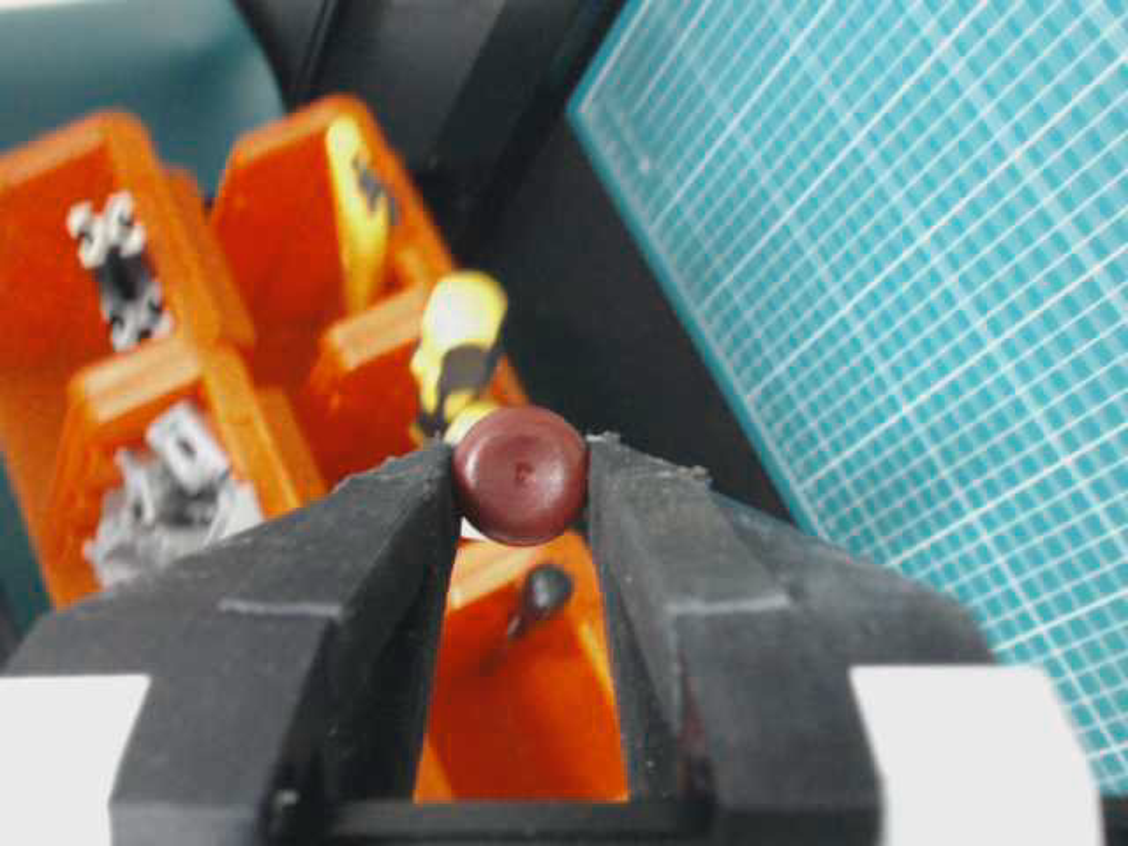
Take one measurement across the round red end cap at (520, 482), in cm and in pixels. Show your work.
Actual span ≈ 1.9 cm
Edge pixels: (520, 408), (520, 545)
Span in the image = 545 - 408 = 137 px
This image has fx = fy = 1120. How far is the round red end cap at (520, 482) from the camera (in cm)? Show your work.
Depth = focal length × actual span / span in the image = 1120 × 1.9 / 137 = 15.5 cm
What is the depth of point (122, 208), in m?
0.426
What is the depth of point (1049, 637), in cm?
43.3
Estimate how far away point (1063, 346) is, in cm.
40.1
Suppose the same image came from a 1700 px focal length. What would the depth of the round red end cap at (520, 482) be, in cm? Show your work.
Depth = focal length × actual span / span in the image = 1700 × 1.9 / 137 = 23.6 cm
